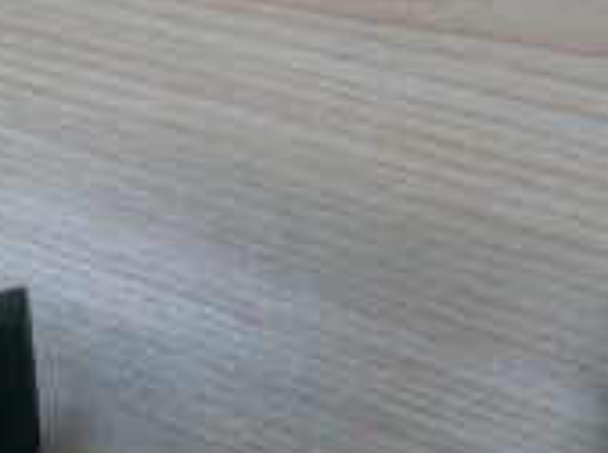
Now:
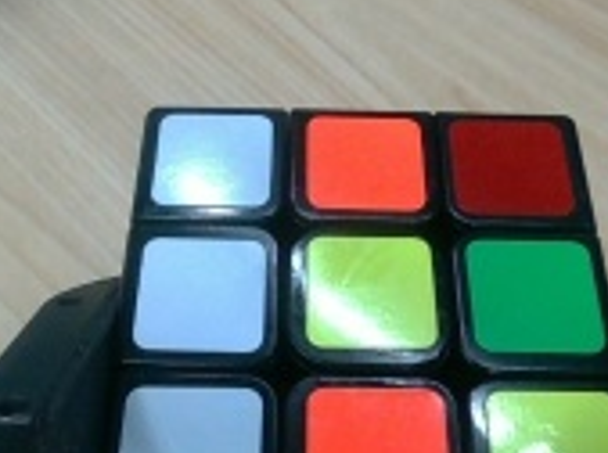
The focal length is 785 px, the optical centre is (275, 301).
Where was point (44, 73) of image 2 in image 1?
out of view
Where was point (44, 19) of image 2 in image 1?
out of view
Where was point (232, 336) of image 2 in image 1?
out of view
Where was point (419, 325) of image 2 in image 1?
out of view
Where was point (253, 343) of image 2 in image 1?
out of view
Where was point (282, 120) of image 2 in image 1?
out of view
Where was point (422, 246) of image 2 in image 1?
out of view
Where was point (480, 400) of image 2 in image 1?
out of view
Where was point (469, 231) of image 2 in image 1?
moved
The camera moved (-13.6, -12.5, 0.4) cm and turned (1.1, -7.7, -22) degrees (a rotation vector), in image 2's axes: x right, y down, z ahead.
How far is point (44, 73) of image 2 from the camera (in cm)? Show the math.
In image 1: out of view, so can't triangulate
Estimated depth: about 19.2 cm
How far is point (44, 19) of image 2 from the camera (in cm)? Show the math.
In image 1: out of view, so can't triangulate
Estimated depth: about 20.0 cm
